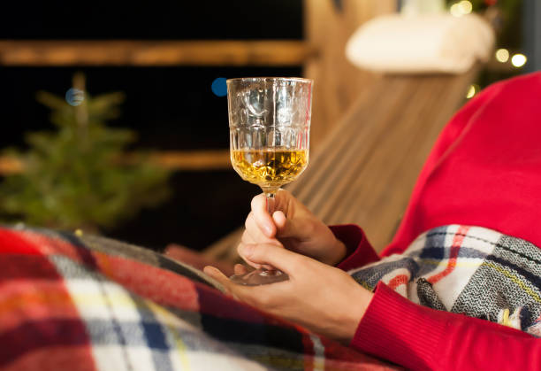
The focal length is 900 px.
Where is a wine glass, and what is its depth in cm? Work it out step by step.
Pixel: (268, 141)
Opposite edges: (259, 284), (271, 77)
Size in pixels = √((271 − 259)² + (284 − 77)²) = 207 px
Physical size ≈ 18.4 cm
Distance = focal length × physical size / size in pixels = 900 × 18.4 / 207 = 80.0 cm
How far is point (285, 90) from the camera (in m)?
0.790
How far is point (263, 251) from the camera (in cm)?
70.4
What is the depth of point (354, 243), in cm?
87.7
